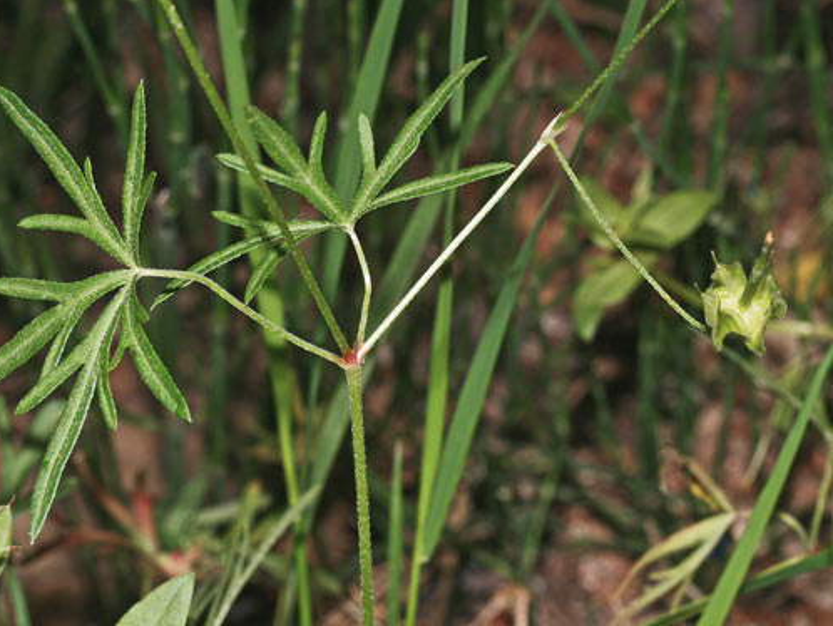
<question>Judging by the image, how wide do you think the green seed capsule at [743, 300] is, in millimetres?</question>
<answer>Approximately 7 millimetres</answer>
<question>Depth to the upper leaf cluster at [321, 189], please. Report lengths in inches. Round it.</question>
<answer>Approximately 7 inches</answer>
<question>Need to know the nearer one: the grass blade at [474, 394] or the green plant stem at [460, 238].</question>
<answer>The green plant stem</answer>
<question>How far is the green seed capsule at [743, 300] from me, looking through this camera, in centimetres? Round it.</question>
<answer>Approximately 17 centimetres</answer>
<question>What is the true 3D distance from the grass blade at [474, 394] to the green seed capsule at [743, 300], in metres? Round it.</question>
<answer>Approximately 0.05 metres</answer>
